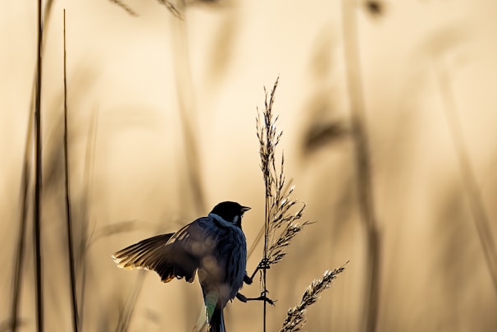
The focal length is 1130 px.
Question: If I'm looking through this camera, how far away is the small bird seen at 202,259?
Answer: 974 mm.

Question: Which is nearer to the camera, would you say: the surface at 61,120 or the surface at 193,255?
Answer: The surface at 193,255.

Question: How far away does the surface at 229,274 sit from the point where this was shot?
Answer: 971 mm.

Question: what is distance between the surface at 229,274 and the small bird seen at 202,259
Answer: 27 mm.

Question: Let me check the distance from the surface at 61,120 to the surface at 193,255.
Answer: 396 mm.

